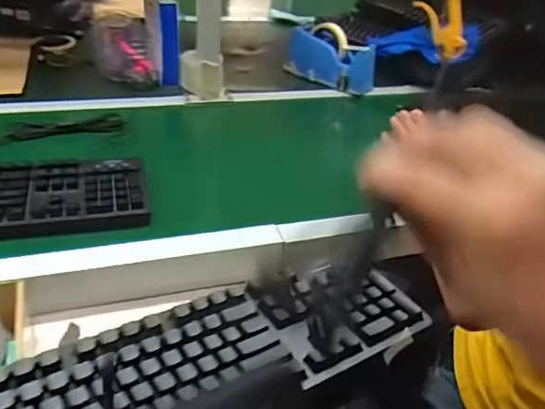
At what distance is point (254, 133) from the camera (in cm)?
115.2

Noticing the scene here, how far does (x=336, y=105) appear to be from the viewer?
1.112 m

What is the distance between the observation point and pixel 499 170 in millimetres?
213

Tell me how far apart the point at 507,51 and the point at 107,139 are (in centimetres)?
86.6

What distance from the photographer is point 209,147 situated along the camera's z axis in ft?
3.781

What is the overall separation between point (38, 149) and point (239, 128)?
0.432 m

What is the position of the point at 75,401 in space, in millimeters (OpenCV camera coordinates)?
(-148, 148, 400)

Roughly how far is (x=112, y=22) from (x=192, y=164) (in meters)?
0.327

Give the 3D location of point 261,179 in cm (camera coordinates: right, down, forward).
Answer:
(-2.5, -5.6, 117.9)

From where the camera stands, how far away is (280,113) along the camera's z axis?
3.731ft

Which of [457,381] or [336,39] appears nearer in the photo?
[457,381]

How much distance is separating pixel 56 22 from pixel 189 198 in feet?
1.718

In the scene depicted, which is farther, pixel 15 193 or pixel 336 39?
pixel 336 39

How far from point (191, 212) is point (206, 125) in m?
0.196

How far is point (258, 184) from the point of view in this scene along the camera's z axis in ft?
3.877

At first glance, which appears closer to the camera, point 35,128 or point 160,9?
point 35,128

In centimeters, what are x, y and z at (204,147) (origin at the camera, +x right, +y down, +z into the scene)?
(-14.7, -12.4, 115.1)

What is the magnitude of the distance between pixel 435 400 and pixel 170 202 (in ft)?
2.174

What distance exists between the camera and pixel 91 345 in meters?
0.439

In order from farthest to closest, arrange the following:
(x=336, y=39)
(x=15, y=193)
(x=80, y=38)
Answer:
(x=80, y=38) > (x=336, y=39) > (x=15, y=193)

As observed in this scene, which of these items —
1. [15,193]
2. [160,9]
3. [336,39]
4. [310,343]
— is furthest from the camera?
[336,39]

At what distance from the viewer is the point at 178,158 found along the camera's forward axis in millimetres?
1143

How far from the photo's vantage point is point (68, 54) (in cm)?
117.6
